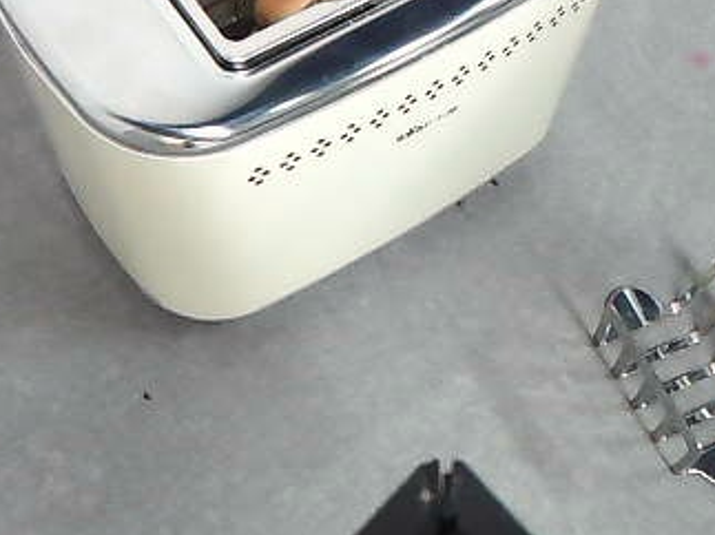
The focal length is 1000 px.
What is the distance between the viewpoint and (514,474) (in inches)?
19.11

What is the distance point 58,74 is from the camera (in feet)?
1.166

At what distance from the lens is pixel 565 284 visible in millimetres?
530

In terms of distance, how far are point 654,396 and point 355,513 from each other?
6.48 inches

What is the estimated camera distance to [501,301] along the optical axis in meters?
0.524

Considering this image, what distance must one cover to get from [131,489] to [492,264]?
21.3 cm

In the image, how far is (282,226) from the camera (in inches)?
16.74

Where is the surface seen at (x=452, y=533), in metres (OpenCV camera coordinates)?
(0.010, 0.029, 0.107)

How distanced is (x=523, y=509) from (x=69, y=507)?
0.211 m

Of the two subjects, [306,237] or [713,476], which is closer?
[306,237]

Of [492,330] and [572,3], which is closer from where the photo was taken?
[572,3]

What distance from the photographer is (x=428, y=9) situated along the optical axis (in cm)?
37.4

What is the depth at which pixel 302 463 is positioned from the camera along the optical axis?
1.583 ft

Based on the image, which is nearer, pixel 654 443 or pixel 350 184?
pixel 350 184

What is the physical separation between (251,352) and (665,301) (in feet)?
0.724

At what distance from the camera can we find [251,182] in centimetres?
38.0

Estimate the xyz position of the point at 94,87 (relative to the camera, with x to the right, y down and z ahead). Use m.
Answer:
(-0.088, -0.061, 0.351)
